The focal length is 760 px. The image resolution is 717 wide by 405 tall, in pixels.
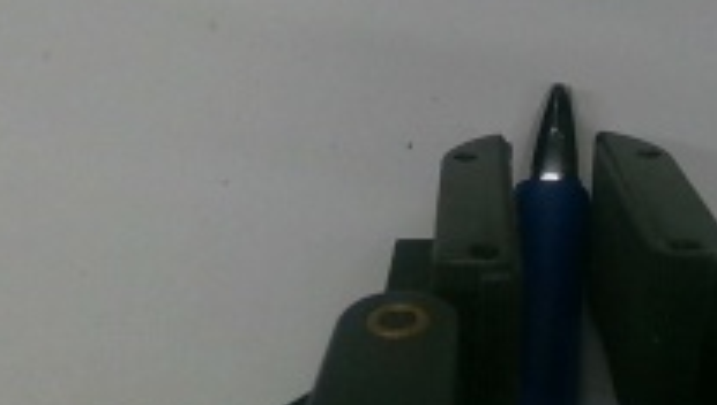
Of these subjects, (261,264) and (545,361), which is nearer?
(545,361)

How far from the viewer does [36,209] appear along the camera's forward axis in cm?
12.5

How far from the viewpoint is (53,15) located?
0.440 ft

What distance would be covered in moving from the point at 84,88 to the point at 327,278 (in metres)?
0.052

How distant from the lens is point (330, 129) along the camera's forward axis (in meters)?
0.120

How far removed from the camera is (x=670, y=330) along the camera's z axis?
0.226 feet

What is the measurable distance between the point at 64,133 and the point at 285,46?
0.124 ft

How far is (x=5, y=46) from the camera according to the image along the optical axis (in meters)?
0.134

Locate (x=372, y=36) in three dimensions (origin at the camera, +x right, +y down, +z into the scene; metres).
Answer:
(0.003, -0.027, 0.123)

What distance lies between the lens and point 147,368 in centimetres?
11.5

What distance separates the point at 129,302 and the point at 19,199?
0.084 feet

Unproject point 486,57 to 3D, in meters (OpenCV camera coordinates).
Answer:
(0.021, -0.023, 0.118)

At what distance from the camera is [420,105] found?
118 mm

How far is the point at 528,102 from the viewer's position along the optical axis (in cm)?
11.5

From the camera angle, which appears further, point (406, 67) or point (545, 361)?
point (406, 67)

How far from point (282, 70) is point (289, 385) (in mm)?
49

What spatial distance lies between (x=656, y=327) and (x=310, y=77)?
72 millimetres

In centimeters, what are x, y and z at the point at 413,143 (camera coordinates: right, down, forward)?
(0.9, -0.9, 11.7)

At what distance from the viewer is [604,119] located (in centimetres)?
11.0

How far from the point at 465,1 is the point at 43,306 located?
0.080 metres

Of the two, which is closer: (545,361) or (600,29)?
(545,361)
